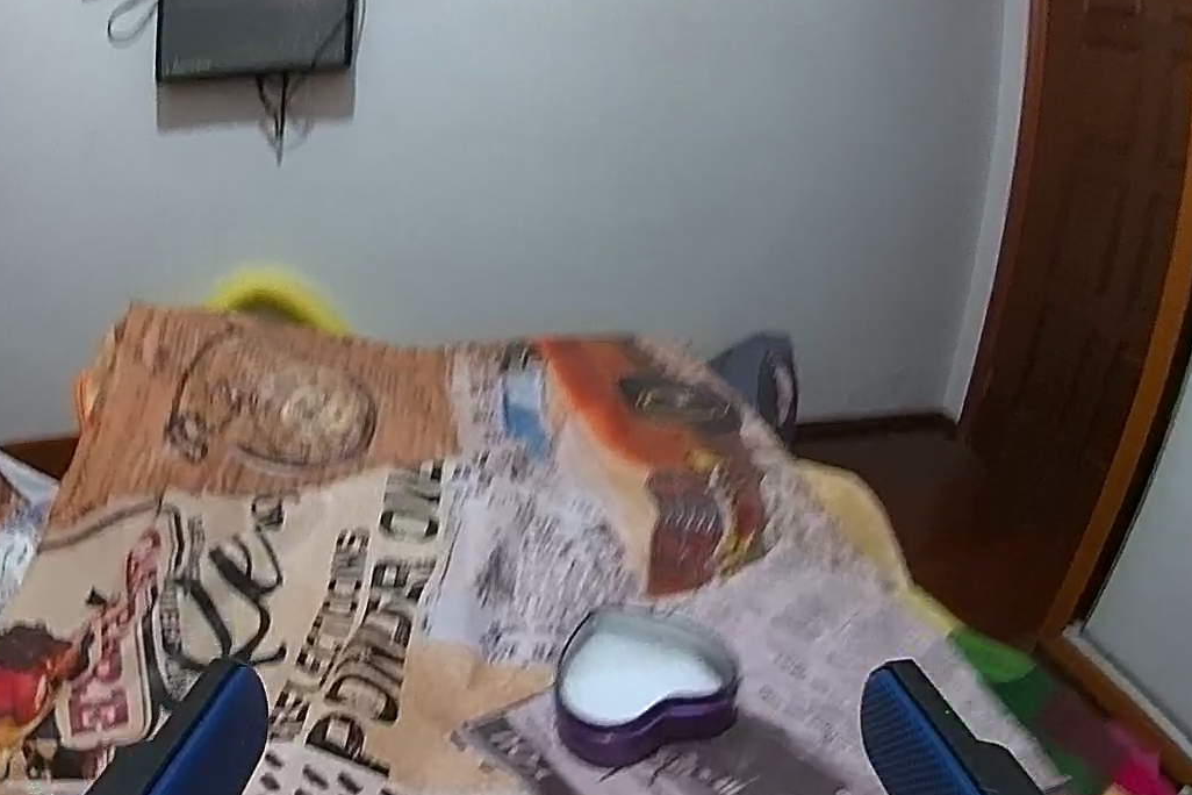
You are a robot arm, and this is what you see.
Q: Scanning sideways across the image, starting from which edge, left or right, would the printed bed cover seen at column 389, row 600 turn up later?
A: right
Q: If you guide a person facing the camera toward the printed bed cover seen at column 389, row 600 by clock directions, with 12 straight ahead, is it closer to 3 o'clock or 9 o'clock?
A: 3 o'clock
